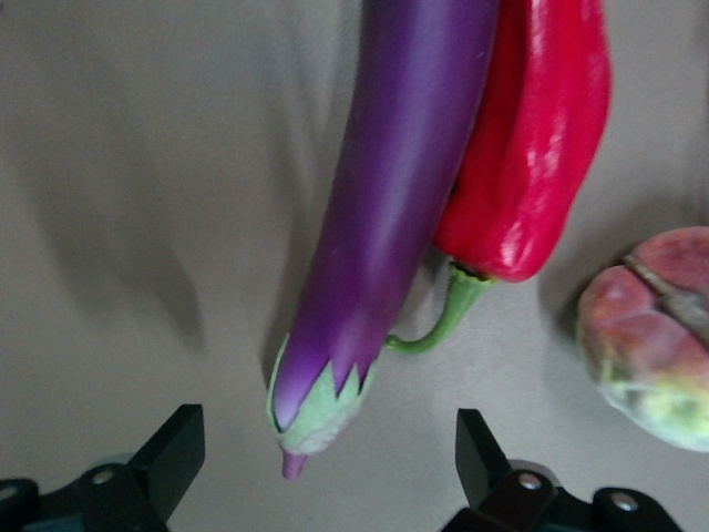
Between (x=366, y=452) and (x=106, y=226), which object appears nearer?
(x=106, y=226)

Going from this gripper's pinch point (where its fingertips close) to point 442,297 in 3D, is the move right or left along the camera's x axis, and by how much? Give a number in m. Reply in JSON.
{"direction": "right", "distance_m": 0.047}

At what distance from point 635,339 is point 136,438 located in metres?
0.22

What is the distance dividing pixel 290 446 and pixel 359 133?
4.57 inches

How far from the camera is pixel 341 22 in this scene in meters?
0.15

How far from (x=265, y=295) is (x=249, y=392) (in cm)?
4.9

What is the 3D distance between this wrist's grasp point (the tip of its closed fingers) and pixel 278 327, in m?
0.05

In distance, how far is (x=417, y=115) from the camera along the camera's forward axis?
12.6 centimetres

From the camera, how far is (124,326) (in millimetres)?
186

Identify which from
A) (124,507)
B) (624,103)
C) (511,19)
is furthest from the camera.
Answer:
(624,103)

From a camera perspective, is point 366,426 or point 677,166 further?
point 366,426

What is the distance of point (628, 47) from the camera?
156 millimetres

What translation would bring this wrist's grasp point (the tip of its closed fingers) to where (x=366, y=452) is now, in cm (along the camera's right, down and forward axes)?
(1.4, 2.7, 4.6)

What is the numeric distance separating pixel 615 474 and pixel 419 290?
14.8 centimetres

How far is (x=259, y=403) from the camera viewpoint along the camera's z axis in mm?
200

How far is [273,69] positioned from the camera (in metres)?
0.15

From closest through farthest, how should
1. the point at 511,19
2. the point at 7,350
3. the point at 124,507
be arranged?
the point at 124,507, the point at 511,19, the point at 7,350

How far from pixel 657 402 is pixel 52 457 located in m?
0.26

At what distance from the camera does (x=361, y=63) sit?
5.67 inches

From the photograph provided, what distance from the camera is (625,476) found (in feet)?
0.72

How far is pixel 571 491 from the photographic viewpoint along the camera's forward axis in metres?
0.22

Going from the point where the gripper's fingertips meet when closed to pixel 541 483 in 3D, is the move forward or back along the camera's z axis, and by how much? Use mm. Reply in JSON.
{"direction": "back", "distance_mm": 61}

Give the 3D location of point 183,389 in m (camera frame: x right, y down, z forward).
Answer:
(-0.080, 0.055, 0.196)

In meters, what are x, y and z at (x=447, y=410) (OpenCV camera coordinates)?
(0.042, 0.067, 0.204)

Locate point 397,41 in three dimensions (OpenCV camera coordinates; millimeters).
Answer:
(11, -67, 124)

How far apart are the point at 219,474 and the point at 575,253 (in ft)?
0.65

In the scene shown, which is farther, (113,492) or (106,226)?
(106,226)
